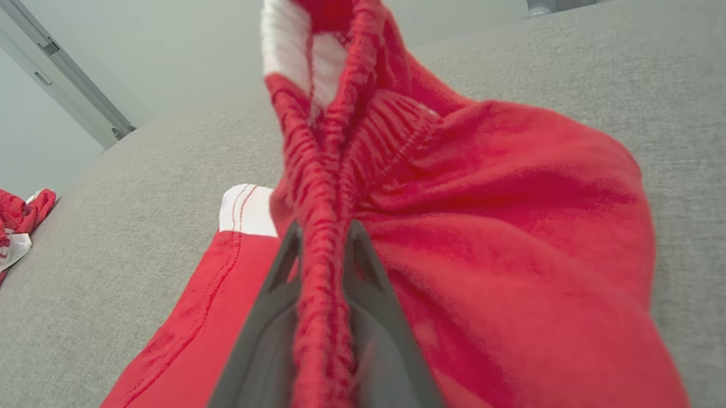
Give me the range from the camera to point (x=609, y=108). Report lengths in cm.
20.6
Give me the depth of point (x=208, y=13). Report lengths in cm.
72.4
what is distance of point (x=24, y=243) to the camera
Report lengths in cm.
40.5
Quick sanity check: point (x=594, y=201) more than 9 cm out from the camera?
yes
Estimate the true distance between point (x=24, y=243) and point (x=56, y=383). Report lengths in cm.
25.4
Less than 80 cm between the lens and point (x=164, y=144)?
yes
